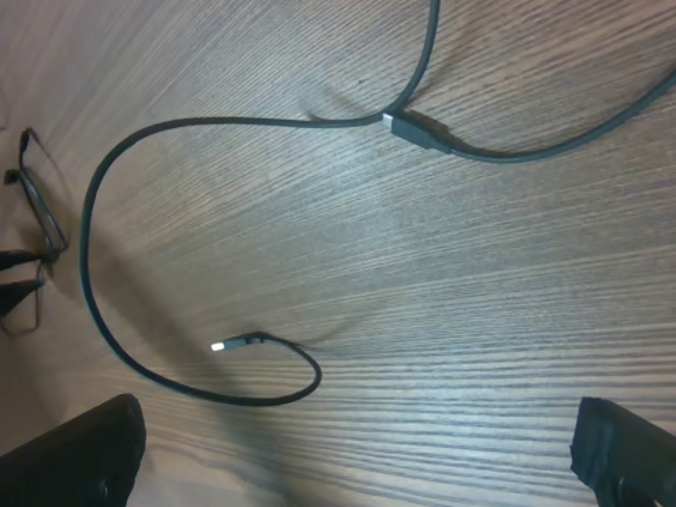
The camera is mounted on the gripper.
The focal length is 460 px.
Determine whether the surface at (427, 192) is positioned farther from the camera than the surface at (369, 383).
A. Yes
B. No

B. No

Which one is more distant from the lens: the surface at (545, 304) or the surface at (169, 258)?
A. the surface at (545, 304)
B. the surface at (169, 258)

B. the surface at (169, 258)

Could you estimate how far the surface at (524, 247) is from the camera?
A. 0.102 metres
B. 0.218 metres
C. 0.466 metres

B. 0.218 metres

